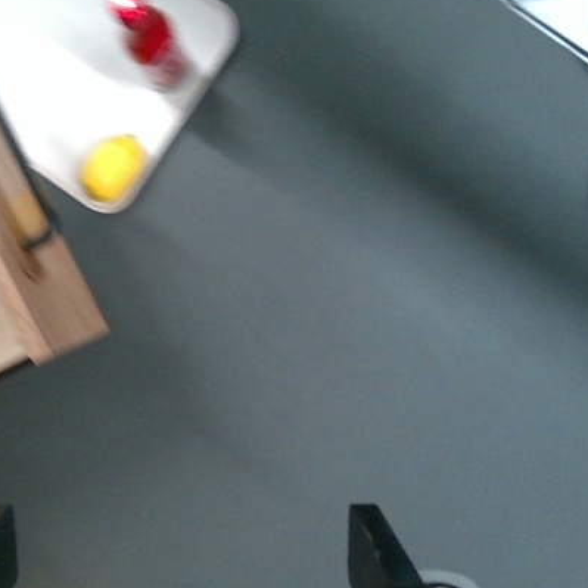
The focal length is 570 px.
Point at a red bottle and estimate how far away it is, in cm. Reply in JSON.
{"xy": [151, 39], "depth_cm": 53.5}
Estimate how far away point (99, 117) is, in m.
0.655
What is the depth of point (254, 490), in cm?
70.4
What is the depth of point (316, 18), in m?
0.624
